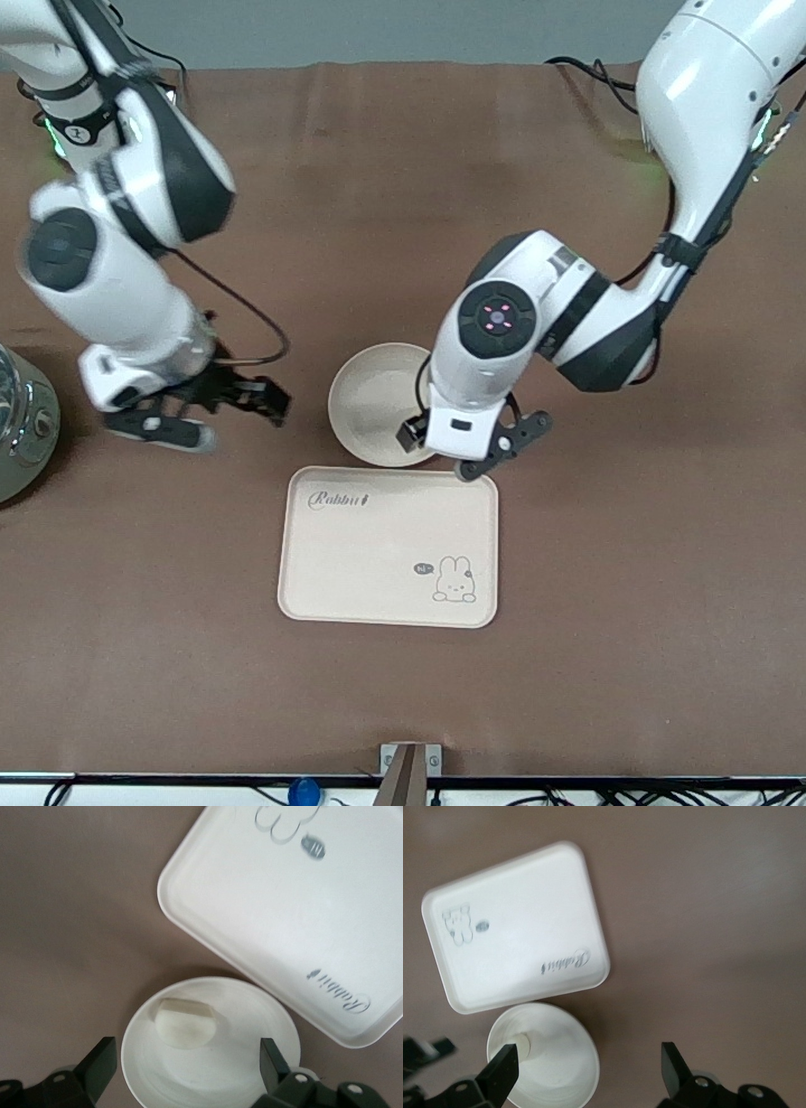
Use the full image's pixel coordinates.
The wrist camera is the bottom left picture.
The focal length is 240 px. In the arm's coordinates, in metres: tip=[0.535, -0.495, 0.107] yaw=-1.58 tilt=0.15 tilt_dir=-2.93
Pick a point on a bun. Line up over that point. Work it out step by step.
Bun: at (187, 1023)
Going straight down, the gripper lands at: (190, 994)
Error right in the picture ≈ -0.005 m
Error up in the picture ≈ -0.030 m
Picture right, in the arm's axes = (cos(yaw), sin(yaw)) = (cos(-1.58), sin(-1.58)) = (-0.009, -1.000)
Picture up, in the arm's axes = (-sin(yaw), cos(yaw)) = (1.000, -0.009)
Move = error right * picture right + error up * picture up = -0.005 * (-0.009, -1.000) + (-0.030) * (1.000, -0.009) = (-0.030, 0.005) m
Goal = tip + move = (0.535, -0.495) + (-0.030, 0.005) = (0.505, -0.490) m
Distance to move = sqrt((-0.030)^2 + 0.005^2) = 0.030 m
Lined up to begin with (within 0.02 m)? 0.030 >= 0.02, so no
